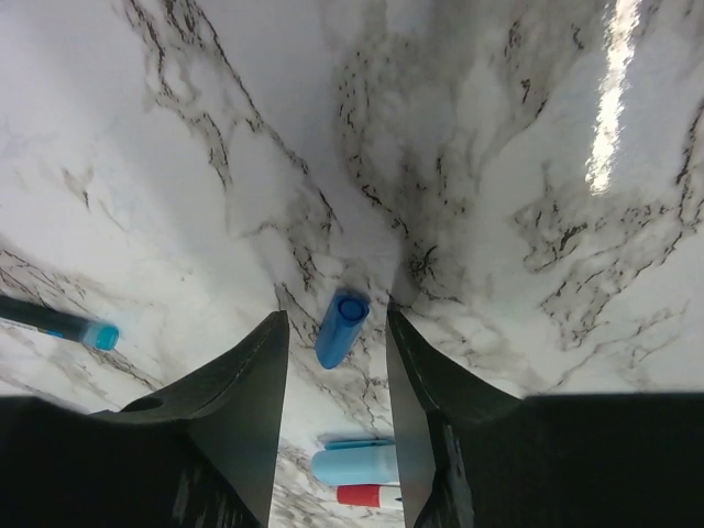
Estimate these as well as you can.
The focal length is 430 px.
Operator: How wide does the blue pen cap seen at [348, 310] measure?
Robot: 1.3cm
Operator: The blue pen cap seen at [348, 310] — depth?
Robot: 14.1cm
